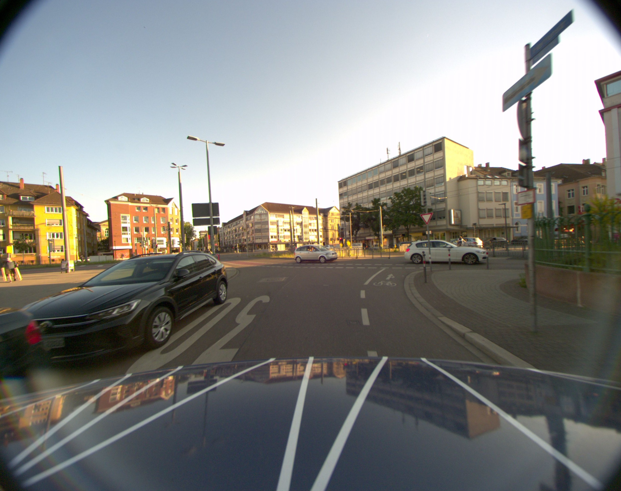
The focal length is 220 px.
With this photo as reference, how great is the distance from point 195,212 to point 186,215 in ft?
72.4

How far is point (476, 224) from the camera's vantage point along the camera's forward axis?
35.7 meters

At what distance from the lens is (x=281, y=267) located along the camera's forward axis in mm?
17143

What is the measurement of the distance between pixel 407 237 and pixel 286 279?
140ft

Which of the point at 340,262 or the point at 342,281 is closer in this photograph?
the point at 342,281

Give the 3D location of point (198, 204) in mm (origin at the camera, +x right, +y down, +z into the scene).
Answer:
(-7617, -2873, 14609)

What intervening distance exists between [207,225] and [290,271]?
6.50 metres

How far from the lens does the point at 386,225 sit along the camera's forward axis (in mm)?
43922

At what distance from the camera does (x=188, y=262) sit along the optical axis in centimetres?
500

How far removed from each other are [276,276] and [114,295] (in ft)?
27.4

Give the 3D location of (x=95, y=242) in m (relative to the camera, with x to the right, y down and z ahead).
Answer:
(-79.08, -2.04, 79.61)

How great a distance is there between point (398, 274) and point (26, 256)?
82640 millimetres

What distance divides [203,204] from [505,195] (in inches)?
2029

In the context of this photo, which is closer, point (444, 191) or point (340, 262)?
point (340, 262)

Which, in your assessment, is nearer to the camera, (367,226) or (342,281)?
(342,281)

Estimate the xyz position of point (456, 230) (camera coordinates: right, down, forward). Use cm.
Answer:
(2555, -313, 3842)

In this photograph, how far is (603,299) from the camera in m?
3.61

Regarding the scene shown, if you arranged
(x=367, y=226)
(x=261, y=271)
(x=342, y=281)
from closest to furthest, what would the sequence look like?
(x=342, y=281) < (x=261, y=271) < (x=367, y=226)

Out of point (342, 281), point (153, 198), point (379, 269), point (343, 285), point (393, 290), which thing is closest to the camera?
point (393, 290)

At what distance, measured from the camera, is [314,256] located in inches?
691

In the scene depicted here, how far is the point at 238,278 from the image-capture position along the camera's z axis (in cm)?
1217

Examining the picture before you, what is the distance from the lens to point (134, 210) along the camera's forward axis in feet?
214

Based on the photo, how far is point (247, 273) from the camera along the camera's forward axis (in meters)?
14.5
